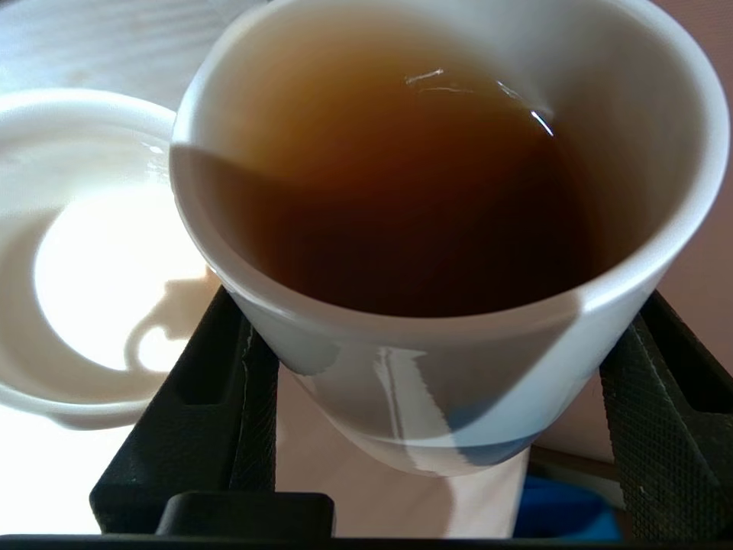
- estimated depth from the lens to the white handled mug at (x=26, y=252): 8.1 inches.
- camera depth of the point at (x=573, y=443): 23.1 inches.
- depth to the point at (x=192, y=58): 9.6 inches.
